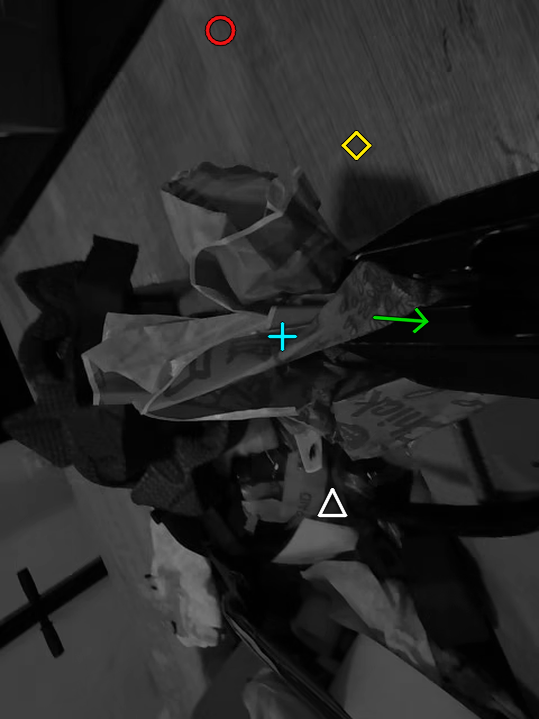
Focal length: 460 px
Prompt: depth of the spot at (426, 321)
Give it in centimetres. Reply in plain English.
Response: Approximately 7.1 centimeters.

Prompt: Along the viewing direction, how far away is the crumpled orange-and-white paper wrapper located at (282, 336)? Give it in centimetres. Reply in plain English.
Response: It's 8.7 centimeters away.

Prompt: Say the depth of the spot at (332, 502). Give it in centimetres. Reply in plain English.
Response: It's roughly 22.4 centimeters from the lens.

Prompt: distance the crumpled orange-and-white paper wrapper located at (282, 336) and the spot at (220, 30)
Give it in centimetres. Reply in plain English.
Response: Around 22.6 centimeters.

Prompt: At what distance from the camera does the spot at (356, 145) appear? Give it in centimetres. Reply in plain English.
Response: Depth: 20.4 centimeters.

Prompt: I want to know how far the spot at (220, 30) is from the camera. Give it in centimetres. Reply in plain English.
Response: 23.9 centimeters.

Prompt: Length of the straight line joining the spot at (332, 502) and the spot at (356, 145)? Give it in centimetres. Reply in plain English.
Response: Roughly 16.7 centimeters.

